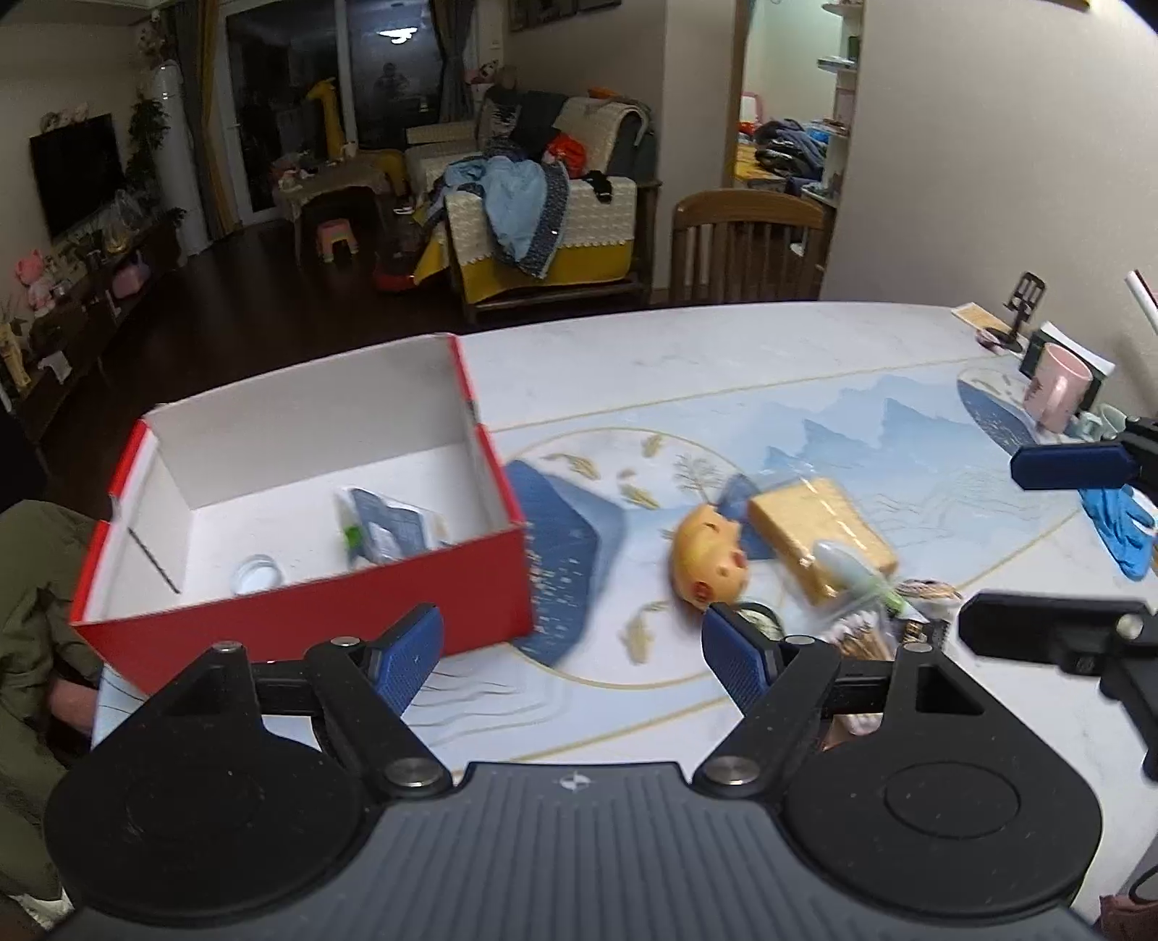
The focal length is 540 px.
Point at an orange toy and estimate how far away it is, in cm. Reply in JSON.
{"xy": [708, 561], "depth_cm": 31.8}
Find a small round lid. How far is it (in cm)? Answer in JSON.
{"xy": [257, 575], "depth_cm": 34.8}
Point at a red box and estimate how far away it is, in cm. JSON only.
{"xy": [462, 587], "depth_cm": 27.5}
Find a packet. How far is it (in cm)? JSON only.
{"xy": [391, 528], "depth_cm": 34.0}
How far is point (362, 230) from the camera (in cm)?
306.3
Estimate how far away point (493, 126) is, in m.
2.816
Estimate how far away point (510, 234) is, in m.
1.671
